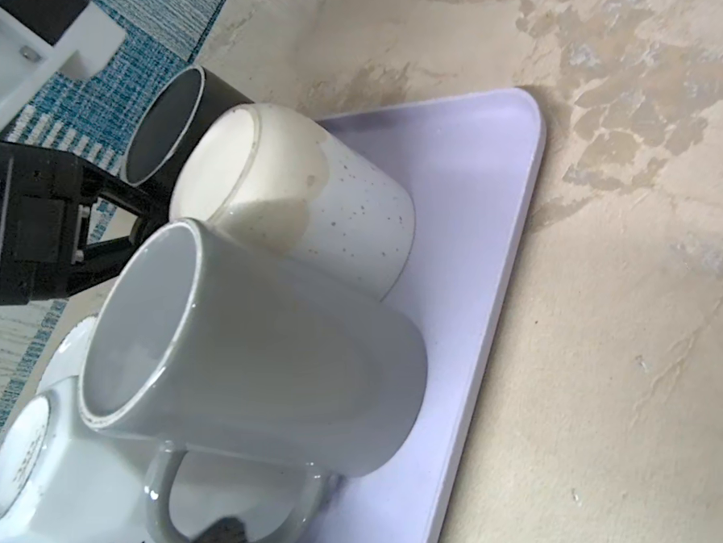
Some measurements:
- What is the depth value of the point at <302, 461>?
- 256 mm.
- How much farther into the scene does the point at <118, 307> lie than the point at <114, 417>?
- 42 mm.
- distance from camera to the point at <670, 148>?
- 213 mm.
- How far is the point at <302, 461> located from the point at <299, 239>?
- 93 mm.
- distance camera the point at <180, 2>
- 791 mm.
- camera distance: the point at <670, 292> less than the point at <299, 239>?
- Yes.
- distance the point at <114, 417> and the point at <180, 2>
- 708 mm.
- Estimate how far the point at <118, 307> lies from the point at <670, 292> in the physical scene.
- 218 mm.
